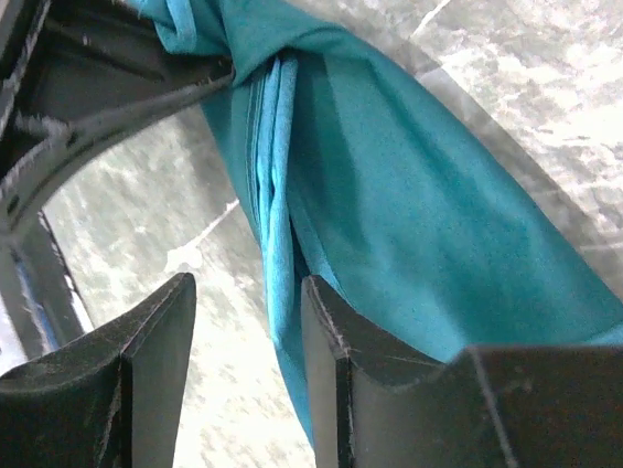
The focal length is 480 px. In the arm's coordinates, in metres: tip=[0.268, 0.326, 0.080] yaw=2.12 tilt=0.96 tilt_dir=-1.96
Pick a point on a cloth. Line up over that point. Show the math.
Cloth: pixel (386, 205)
Going straight down, the gripper lands at: (359, 251)
Error right in the picture ≈ 0.012 m
Error up in the picture ≈ 0.020 m
Picture right, in the arm's axes = (cos(yaw), sin(yaw)) = (cos(2.12), sin(2.12)) = (-0.522, 0.853)
Picture up, in the arm's axes = (-sin(yaw), cos(yaw)) = (-0.853, -0.522)
Move = error right * picture right + error up * picture up = 0.012 * (-0.522, 0.853) + 0.020 * (-0.853, -0.522) = (-0.023, 0.000) m
Goal = tip + move = (0.268, 0.326) + (-0.023, 0.000) = (0.245, 0.326) m
Distance to move = sqrt((-0.023)^2 + 0.000^2) = 0.023 m
Lined up before moving (within 0.02 m)? 0.023 >= 0.02, so no
